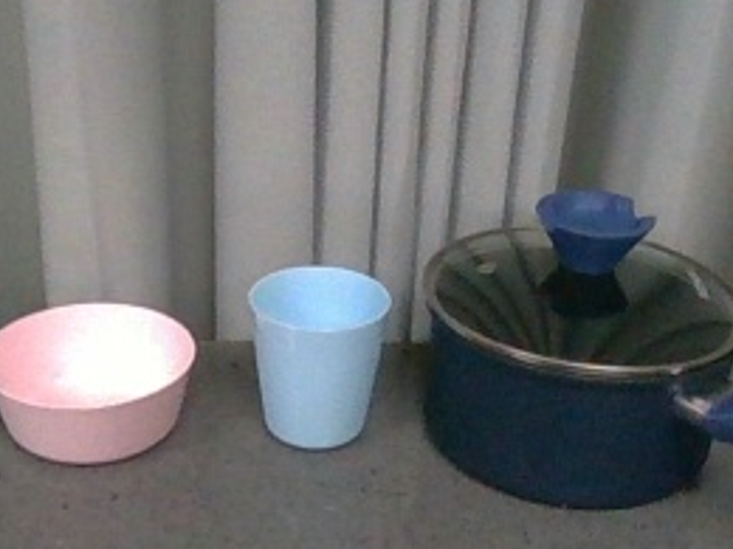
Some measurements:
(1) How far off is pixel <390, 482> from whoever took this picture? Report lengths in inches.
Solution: I'd estimate 23.3 inches.
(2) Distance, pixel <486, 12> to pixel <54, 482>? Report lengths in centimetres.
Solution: Around 34.5 centimetres.
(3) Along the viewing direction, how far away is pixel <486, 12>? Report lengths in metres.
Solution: Roughly 0.638 metres.
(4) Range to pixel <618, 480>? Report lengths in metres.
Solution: I'd estimate 0.572 metres.
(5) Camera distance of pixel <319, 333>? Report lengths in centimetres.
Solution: It's about 57.8 centimetres away.
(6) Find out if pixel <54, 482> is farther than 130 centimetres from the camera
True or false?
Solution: false
